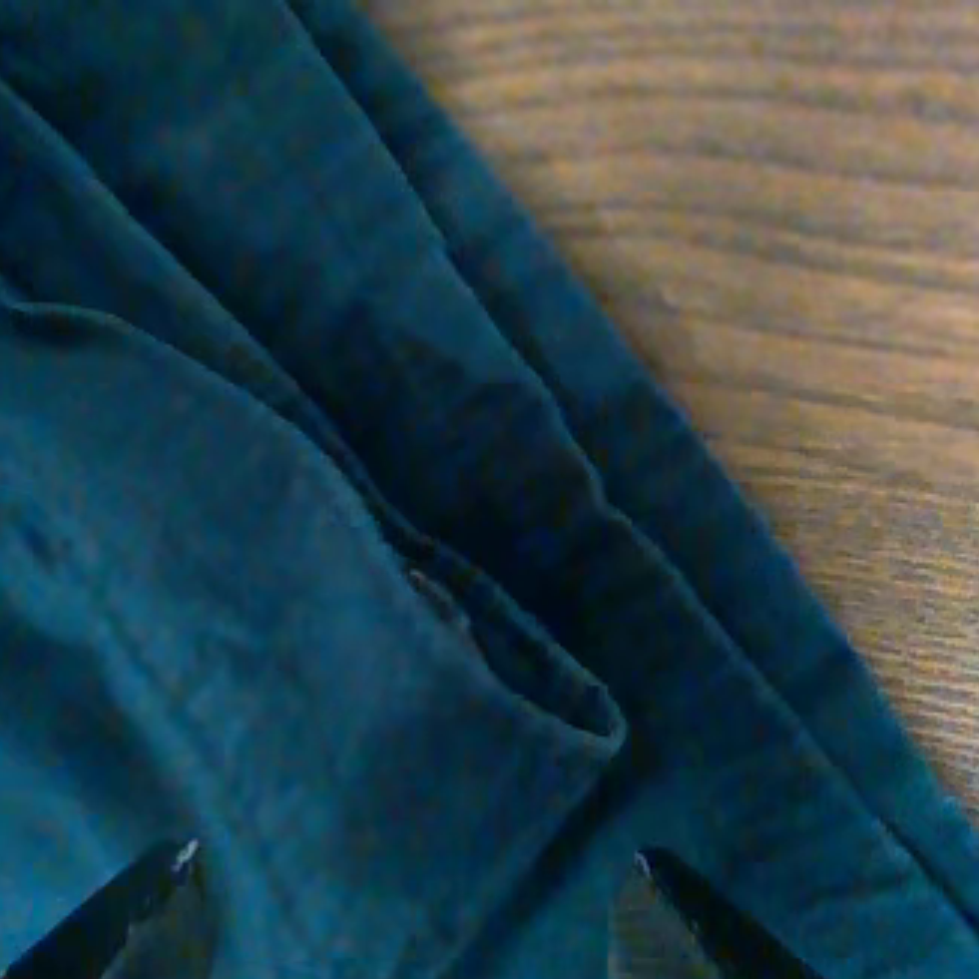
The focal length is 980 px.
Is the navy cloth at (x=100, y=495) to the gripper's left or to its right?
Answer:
Left
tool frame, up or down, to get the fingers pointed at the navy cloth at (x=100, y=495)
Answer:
Up
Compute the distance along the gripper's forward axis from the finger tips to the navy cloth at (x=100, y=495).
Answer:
Around 2.0 inches
